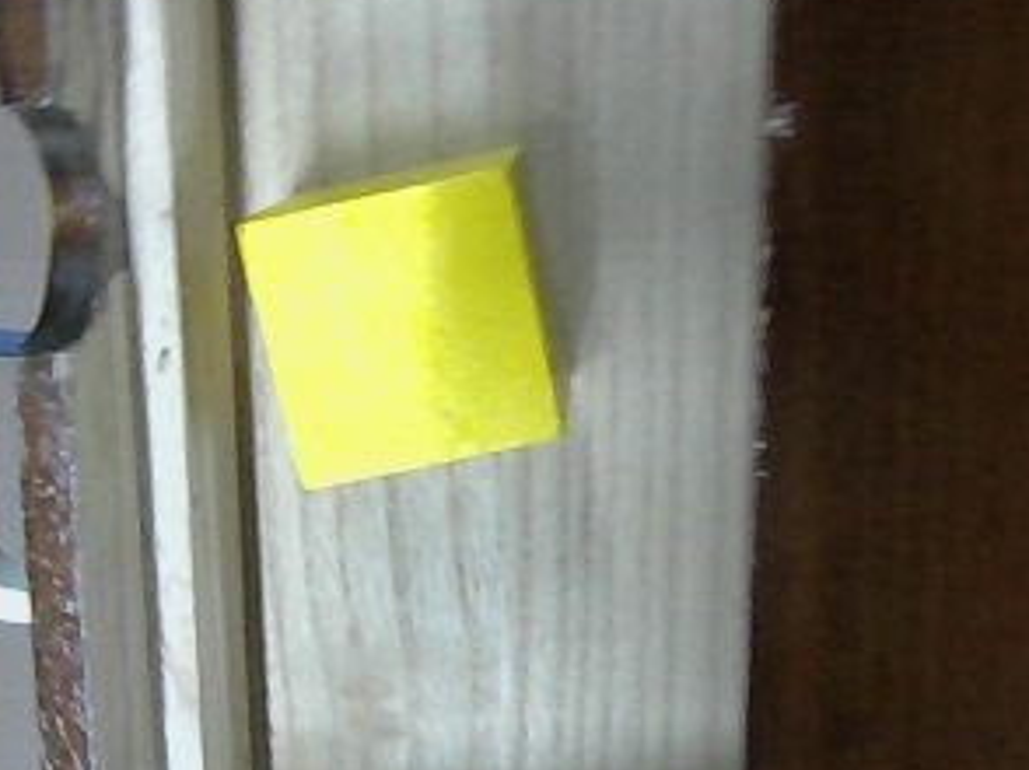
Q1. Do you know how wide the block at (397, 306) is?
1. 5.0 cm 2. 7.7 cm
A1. 1. 5.0 cm

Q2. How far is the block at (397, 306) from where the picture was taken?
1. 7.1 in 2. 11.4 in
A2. 2. 11.4 in

